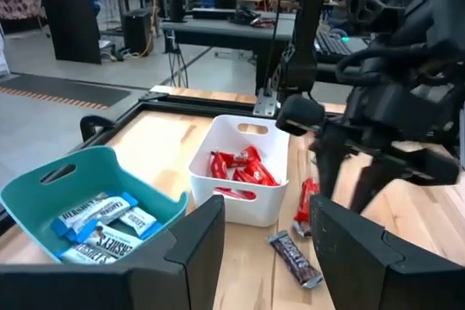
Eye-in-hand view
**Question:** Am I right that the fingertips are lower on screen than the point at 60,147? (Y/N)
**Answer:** Y

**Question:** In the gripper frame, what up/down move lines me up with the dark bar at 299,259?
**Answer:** down 185 mm

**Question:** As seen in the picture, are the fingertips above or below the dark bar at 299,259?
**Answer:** above

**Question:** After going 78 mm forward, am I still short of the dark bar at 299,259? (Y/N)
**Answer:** Y

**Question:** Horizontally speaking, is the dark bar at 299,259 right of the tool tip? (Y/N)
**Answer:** Y

